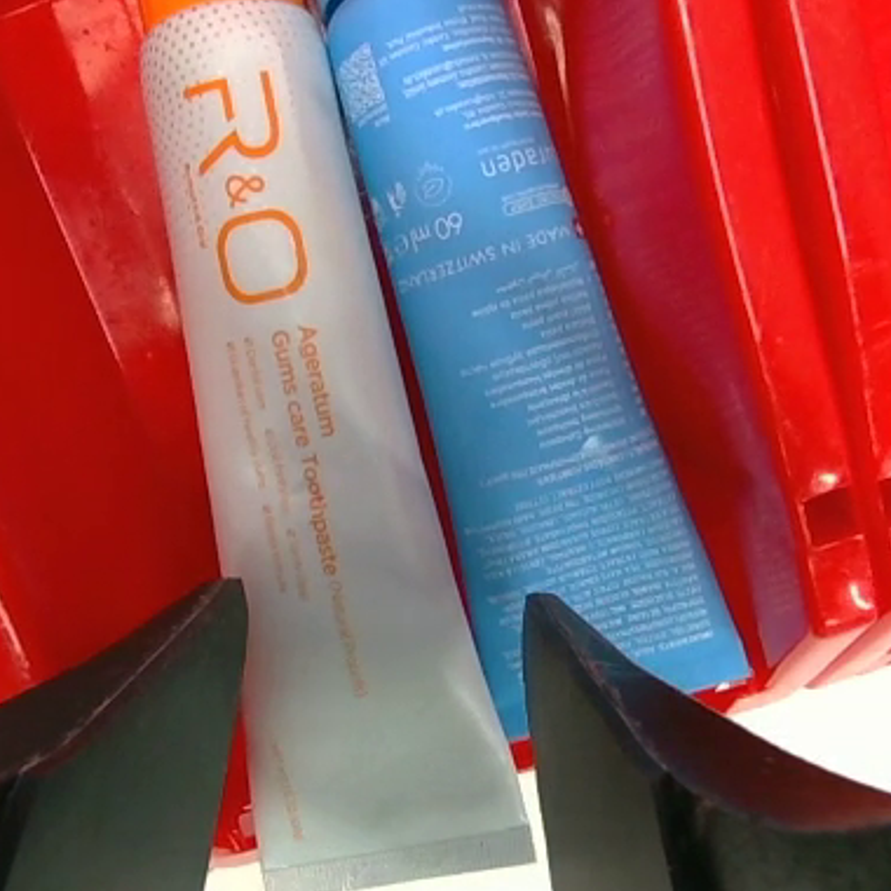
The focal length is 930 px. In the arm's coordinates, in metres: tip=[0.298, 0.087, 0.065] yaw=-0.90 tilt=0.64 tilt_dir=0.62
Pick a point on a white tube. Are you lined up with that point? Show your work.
White tube: at (381, 772)
Spot straight below the gripper: (379, 608)
Offset right in the image ≈ 0.000 m
Offset up in the image ≈ -0.028 m
Image right, in the arm's axes = (cos(yaw), sin(yaw)) = (cos(-0.90), sin(-0.90)) = (0.622, -0.783)
Image up, in the arm's axes = (-sin(yaw), cos(yaw)) = (0.783, 0.622)
Move = offset right * image right + offset up * image up = 0.000 * (0.622, -0.783) + (-0.028) * (0.783, 0.622) = (-0.022, -0.017) m
Target = tip + move = (0.298, 0.087) + (-0.022, -0.017) = (0.276, 0.070) m
Length of the move = sqrt((-0.022)^2 + (-0.017)^2) = 0.028 m
Lined up (within 0.02 m)? 0.028 >= 0.02, so no
